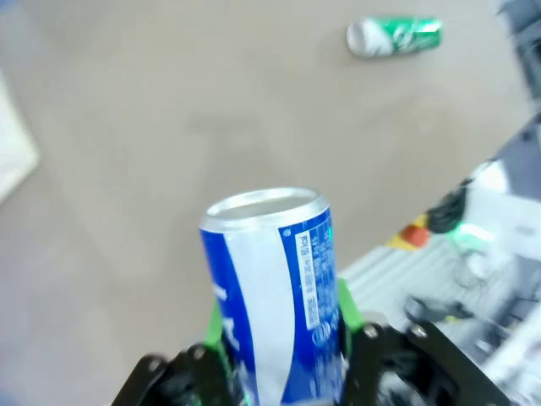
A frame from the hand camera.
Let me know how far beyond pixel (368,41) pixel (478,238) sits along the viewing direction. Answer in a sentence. My estimate is 23.2 cm.
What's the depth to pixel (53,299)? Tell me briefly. About 34.3 cm.
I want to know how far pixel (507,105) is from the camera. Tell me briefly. About 46.6 cm.
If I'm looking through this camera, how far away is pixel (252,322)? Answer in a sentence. Its depth is about 10.0 cm.
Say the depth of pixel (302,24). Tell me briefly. Somewhere near 34.8 cm.
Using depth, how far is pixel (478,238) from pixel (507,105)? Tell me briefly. About 29.7 cm.
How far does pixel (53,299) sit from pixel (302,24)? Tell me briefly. Looks like 51.1 cm.
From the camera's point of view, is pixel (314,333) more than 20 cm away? No.
